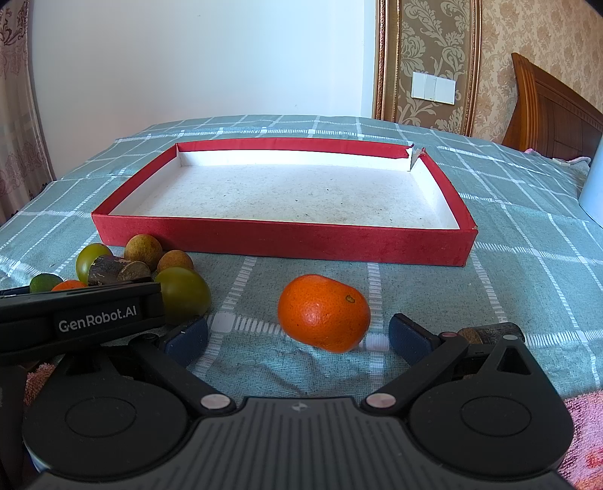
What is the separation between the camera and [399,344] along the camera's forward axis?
4.81 inches

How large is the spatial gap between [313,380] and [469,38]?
109.7cm

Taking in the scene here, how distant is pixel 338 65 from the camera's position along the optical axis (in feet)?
2.493

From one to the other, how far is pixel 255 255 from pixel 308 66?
0.806 m

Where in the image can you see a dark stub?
(486, 332)

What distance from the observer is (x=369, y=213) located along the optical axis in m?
0.259

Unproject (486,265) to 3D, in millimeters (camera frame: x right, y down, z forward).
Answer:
(157, 11, 198)

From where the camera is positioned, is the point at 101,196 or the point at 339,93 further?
the point at 339,93

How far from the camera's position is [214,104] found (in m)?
0.795

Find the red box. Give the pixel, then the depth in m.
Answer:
(283,236), 0.190 m

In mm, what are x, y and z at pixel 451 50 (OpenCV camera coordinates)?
(506, -668, 654)

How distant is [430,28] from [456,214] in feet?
2.726

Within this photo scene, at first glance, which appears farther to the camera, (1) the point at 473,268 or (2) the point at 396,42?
(2) the point at 396,42

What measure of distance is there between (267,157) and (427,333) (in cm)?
29.9

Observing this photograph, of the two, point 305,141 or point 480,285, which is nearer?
point 480,285

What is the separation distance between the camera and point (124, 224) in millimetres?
195

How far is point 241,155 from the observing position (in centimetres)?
34.5

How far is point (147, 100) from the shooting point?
73.7 centimetres

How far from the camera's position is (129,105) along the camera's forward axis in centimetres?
73.1
